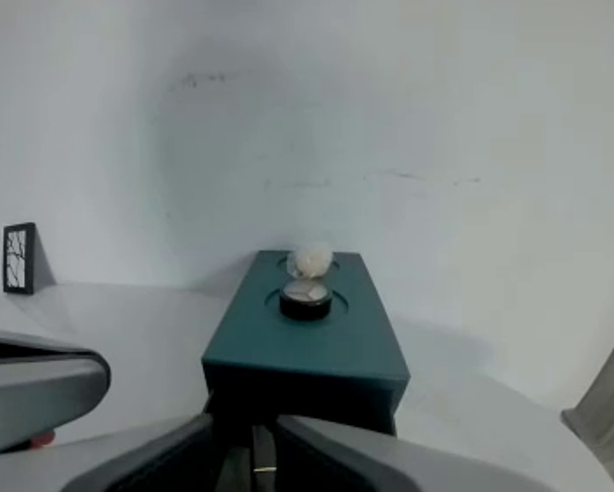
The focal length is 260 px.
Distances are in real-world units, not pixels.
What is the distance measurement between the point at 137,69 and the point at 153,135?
0.102 metres

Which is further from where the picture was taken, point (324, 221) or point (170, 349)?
point (324, 221)

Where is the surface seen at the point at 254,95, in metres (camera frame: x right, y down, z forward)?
(-0.059, -0.194, 0.316)

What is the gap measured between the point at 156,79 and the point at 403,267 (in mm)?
435

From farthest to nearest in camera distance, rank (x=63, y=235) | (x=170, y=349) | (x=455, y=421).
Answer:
(x=63, y=235) > (x=170, y=349) > (x=455, y=421)

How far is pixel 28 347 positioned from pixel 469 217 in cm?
46.9

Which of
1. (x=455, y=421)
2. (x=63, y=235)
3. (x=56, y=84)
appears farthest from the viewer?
(x=63, y=235)

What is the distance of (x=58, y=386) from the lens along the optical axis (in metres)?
0.063

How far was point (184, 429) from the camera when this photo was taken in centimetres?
7.4

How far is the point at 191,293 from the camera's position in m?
0.386

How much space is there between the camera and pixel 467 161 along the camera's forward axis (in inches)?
13.51

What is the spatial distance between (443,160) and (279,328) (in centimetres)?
30.3

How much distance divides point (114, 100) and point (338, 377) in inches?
17.67

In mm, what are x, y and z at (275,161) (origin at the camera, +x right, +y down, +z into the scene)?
(-38, -111, 344)

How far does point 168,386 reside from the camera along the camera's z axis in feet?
0.694

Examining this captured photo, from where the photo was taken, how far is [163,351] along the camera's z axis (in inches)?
10.18

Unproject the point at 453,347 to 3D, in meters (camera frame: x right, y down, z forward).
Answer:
(0.264, 0.168, 0.435)

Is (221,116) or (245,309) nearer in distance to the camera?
(245,309)

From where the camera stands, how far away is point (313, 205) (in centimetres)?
36.2

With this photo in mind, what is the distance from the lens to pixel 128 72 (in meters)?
0.293

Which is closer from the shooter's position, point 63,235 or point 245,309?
point 245,309

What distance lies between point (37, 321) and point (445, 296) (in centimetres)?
65.7

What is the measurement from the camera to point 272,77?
310 millimetres
